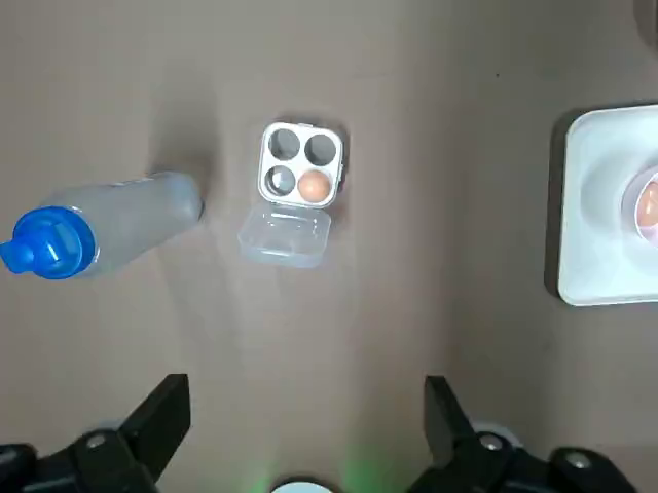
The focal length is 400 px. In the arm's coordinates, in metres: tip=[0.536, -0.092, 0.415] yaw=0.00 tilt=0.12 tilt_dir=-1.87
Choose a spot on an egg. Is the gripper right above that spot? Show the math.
Egg: at (314, 185)
Where the gripper would land: (340, 217)
Gap right in the image ≈ -0.031 m
Gap up in the image ≈ 0.050 m
Image right, in the arm's axes = (cos(yaw), sin(yaw)) = (cos(0.00), sin(0.00)) = (1.000, 0.000)
Image up, in the arm's axes = (-sin(yaw), cos(yaw)) = (0.000, 1.000)
Move = gap right × image right + gap up × image up = -0.031 × (1.000, 0.000) + 0.050 × (0.000, 1.000) = (-0.031, 0.050) m
New position = tip + move = (0.536, -0.092) + (-0.031, 0.050) = (0.505, -0.042) m
Distance to move = √((-0.031)² + 0.050²) = 0.059 m
Lined up (within 0.02 m)? 0.059 ≥ 0.02, so no
